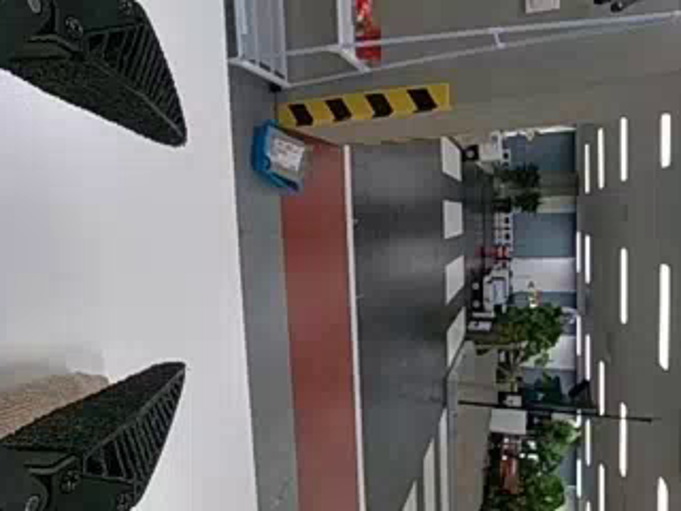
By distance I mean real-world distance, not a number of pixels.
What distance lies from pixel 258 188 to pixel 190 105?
1.620 m

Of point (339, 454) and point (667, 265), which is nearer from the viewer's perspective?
point (339, 454)

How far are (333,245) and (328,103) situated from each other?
3.102 ft

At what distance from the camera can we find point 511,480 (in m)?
9.995

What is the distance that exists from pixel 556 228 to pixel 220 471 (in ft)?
34.693

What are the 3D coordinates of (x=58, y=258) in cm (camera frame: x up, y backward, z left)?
(-0.2, -30.9, 18.4)

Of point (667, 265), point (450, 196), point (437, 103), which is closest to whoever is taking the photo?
point (437, 103)

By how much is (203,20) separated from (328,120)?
1714mm

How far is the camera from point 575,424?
11507 millimetres

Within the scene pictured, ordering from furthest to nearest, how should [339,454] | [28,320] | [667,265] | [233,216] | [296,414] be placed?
[667,265]
[339,454]
[296,414]
[233,216]
[28,320]

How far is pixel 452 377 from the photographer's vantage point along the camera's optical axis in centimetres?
659.7

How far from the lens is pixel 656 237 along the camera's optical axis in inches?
221.12

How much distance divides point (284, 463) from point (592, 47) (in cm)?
217.3

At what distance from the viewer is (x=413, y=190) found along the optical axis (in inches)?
190.77

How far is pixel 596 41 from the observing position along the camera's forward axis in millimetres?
1622

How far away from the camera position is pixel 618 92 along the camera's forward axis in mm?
1765

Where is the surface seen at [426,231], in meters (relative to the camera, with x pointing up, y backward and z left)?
(0.293, -5.448, -1.029)

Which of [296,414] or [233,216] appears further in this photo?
[296,414]

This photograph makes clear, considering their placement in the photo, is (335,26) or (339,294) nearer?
(335,26)

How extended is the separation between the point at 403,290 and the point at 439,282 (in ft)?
6.362

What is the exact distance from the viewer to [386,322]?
381.1 cm

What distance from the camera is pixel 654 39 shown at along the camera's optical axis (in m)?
1.551

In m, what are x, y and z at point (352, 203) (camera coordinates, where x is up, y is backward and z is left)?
(0.350, -3.093, -0.082)
